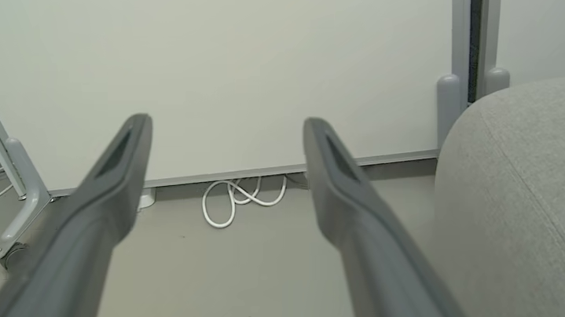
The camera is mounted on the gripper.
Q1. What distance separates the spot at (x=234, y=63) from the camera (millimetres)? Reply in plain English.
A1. The photo places the spot at (x=234, y=63) at a depth of 722 millimetres.

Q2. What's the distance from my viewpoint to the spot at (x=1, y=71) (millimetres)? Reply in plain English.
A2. Seen from the camera, the spot at (x=1, y=71) lies at a depth of 739 millimetres.

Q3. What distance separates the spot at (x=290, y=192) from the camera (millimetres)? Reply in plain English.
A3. The distance from the camera to the spot at (x=290, y=192) comes out to 908 millimetres.

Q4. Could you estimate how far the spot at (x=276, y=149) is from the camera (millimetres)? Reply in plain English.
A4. The spot at (x=276, y=149) lies at roughly 836 millimetres from the camera.

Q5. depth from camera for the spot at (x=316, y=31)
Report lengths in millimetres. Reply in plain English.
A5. The distance from the camera to the spot at (x=316, y=31) comes out to 684 millimetres.

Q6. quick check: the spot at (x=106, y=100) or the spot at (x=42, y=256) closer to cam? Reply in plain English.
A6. Of the spot at (x=106, y=100) and the spot at (x=42, y=256), the one in front from the camera's view is the spot at (x=42, y=256).

